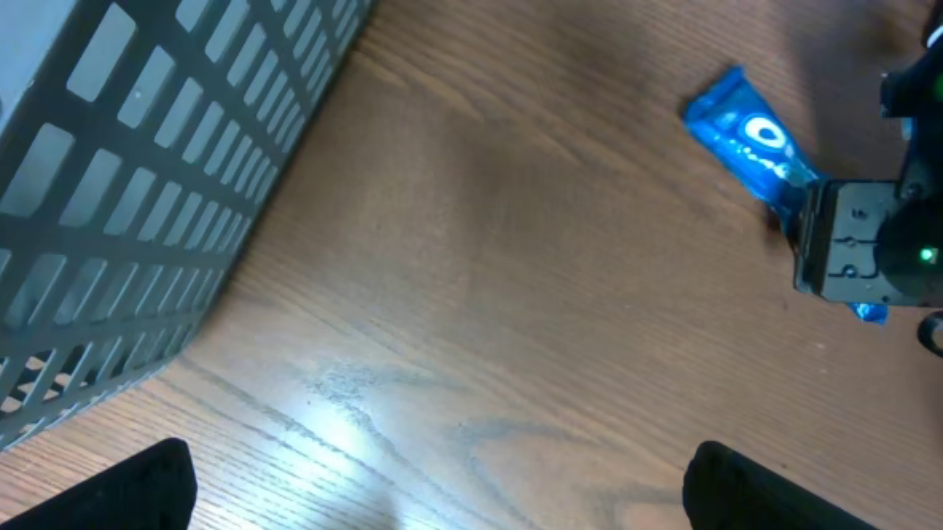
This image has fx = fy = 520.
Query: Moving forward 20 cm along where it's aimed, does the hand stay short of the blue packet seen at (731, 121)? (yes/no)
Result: yes
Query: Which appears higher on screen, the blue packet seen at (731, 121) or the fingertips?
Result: the blue packet seen at (731, 121)
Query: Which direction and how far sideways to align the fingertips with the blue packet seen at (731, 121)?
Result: right: 20.6 cm
